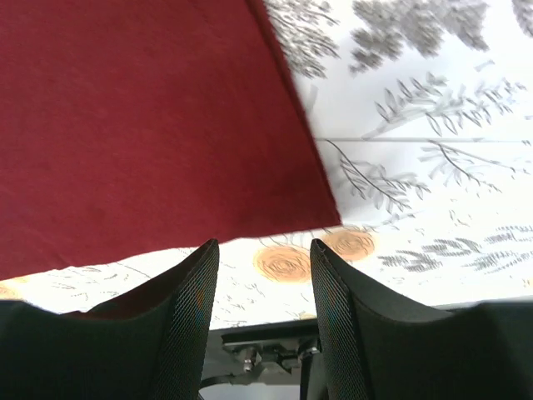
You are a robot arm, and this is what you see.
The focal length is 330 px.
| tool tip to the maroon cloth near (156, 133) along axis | 3 cm |
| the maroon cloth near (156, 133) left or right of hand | left |
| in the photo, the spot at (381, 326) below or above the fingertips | below |
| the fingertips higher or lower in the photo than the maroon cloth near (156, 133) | lower |
